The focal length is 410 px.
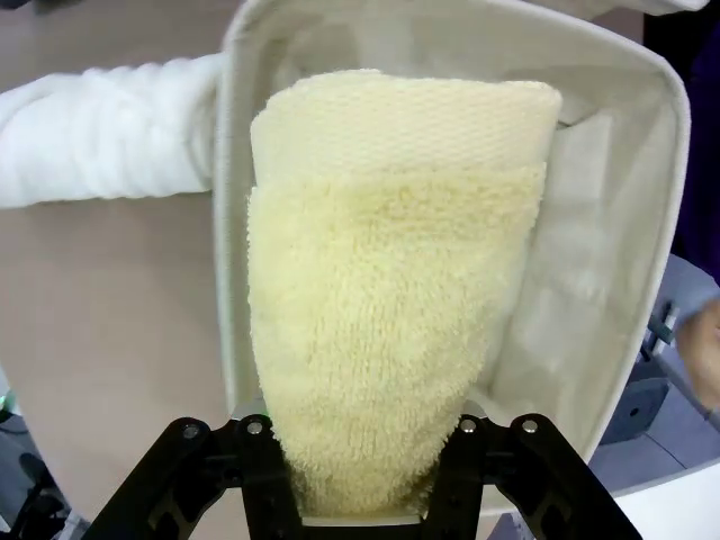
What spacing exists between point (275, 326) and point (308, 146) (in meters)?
0.043

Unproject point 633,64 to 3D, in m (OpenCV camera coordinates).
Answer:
(0.135, -0.107, 0.152)

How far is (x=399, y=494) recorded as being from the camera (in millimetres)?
104

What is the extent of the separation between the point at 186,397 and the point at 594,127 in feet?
1.281

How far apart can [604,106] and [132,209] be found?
33.8 centimetres

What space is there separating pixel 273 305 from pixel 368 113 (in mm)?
49

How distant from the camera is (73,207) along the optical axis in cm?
26.2

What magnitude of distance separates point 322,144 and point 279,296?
3.6cm

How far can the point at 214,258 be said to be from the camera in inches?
11.26

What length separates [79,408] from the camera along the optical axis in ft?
1.103

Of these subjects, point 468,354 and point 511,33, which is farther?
point 511,33

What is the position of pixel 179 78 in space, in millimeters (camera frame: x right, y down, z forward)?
(-98, -108, 186)

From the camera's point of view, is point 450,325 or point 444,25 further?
point 444,25

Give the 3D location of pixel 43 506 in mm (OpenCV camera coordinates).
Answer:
(-1561, 1108, 1323)

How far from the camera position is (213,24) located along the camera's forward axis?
0.223 metres

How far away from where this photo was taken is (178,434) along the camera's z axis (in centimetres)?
9.9

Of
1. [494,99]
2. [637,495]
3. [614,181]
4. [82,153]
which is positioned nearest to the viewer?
[494,99]

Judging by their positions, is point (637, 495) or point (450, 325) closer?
point (450, 325)

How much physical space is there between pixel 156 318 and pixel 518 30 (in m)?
0.316

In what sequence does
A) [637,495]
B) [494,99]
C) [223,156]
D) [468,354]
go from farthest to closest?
[637,495], [223,156], [468,354], [494,99]

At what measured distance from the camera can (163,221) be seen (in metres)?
0.273

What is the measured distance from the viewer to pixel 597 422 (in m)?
0.231

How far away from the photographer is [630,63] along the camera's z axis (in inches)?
6.01
